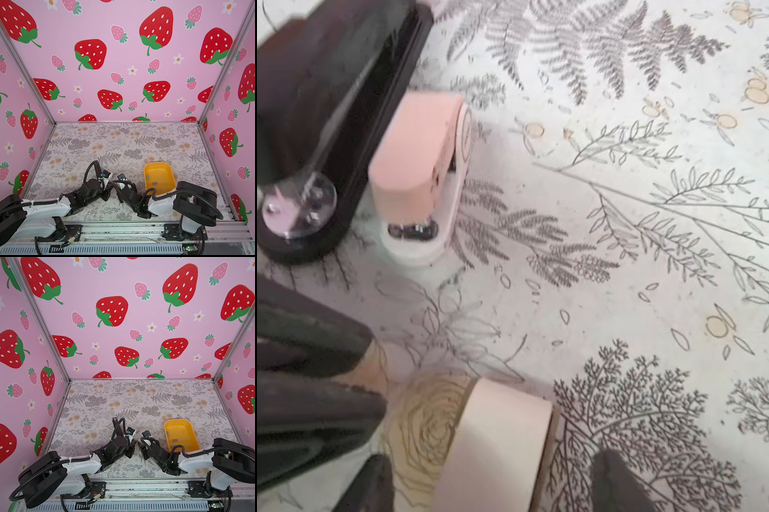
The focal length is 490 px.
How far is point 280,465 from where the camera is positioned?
9.7 centimetres

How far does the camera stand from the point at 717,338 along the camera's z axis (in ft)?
0.58

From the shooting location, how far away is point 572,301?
183 mm

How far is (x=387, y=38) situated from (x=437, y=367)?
139mm

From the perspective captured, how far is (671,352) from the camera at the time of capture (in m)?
0.17

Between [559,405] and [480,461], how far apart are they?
0.05 m

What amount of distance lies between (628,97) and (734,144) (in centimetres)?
5.2

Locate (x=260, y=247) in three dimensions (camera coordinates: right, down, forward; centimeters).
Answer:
(-10.0, -0.4, 19.2)

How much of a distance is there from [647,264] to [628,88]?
91 mm

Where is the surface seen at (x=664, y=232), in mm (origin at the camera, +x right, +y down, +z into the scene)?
(59, -10, 197)

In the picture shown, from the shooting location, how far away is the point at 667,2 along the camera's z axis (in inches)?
10.60

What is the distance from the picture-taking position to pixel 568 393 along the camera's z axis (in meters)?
0.17

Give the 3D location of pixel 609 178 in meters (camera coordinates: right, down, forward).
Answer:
(0.041, -0.032, 0.210)

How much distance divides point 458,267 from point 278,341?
93 mm

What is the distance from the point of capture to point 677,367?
172mm

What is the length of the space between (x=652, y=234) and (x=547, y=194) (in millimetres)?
45

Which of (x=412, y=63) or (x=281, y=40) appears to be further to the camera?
(x=412, y=63)

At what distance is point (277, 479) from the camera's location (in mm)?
101

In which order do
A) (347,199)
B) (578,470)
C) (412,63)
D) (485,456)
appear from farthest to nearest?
1. (412,63)
2. (347,199)
3. (578,470)
4. (485,456)

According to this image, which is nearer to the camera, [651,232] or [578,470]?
[578,470]

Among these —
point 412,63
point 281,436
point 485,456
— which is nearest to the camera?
point 281,436

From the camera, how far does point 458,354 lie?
0.17 m

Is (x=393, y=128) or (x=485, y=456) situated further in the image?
(x=393, y=128)
